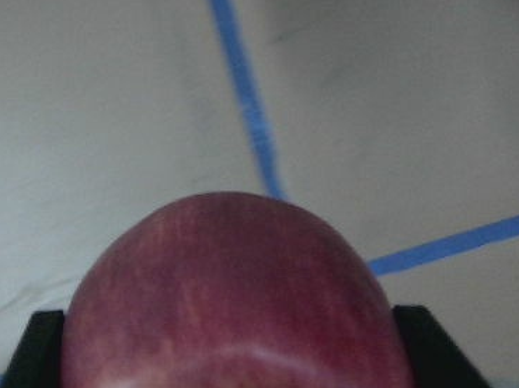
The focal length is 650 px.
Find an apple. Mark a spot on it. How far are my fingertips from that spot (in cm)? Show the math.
Where the fingertips would meet: at (226, 334), depth ≈ 16.0 cm
Apple: at (229, 317), depth ≈ 11.5 cm
Forward = object depth - fingertip depth = 11.5 - 16.0 = -4.5 cm
Right of the fingertips ≈ -0.3 cm
Down from the fingertips ≈ -1.9 cm
Distance = sqrt(forward^2 + right^2 + down^2) = sqrt((-4.5)^2 + (-0.3)^2 + (-1.9)^2) = 4.9 cm
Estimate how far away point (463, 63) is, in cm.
28.8
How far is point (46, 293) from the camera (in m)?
0.313
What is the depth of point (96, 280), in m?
0.138
